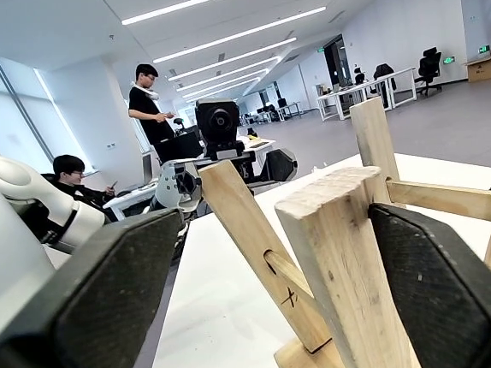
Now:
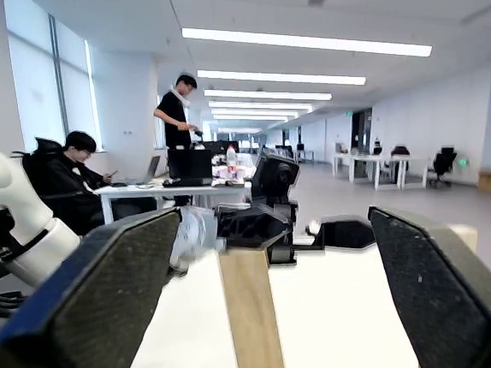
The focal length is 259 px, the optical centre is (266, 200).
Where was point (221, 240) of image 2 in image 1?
moved
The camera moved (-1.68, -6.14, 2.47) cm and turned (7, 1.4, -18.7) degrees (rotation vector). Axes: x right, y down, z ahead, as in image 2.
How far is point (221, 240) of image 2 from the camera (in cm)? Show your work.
In image 1: it moved, so can't triangulate
Depth by eye ≈ 20.5 cm
